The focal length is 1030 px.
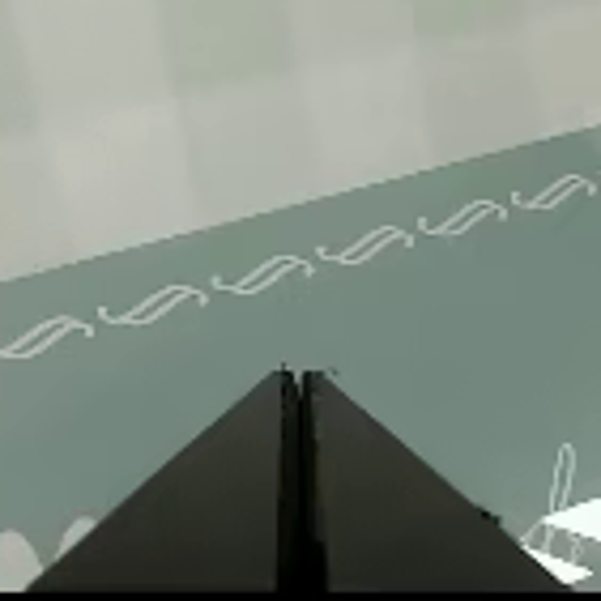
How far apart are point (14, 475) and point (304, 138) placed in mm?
130

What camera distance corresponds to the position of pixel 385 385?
1.090 ft

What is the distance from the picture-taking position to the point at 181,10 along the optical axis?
0.949 feet

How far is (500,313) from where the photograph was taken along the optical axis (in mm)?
341

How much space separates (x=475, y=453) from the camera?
1.141ft

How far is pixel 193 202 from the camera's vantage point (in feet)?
0.987

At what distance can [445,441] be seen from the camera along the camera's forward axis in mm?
343

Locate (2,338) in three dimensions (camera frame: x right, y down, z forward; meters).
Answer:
(-0.084, 0.011, 0.290)

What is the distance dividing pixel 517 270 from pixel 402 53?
83mm

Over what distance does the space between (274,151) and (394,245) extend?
0.163 feet

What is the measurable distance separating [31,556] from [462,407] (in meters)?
0.143

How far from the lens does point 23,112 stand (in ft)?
0.920

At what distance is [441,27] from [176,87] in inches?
3.40

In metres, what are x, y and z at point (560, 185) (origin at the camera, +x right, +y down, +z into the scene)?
(0.087, -0.039, 0.341)

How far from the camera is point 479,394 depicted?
344 millimetres

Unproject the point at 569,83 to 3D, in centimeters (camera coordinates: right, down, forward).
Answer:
(8.9, -7.2, 33.5)

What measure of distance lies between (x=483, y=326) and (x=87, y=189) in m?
0.137

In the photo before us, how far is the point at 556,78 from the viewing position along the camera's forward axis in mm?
333
